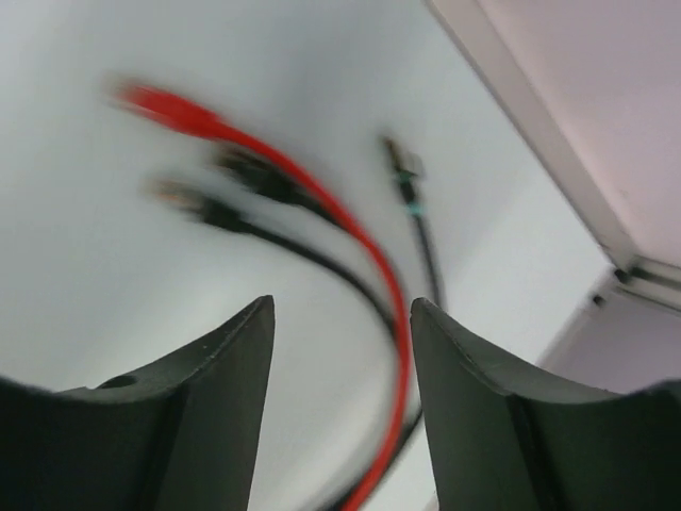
(1) Report fingertip-to-spot located at (415, 202) range.
Solution: Approximately 0.109m
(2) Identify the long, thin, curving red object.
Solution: It is a red cable with a connector at its end.
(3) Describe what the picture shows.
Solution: A blurry view past two black gripper fingers shows a red cable and several black cables with connectors lying on a white surface.
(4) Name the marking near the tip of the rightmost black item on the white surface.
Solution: A teal band
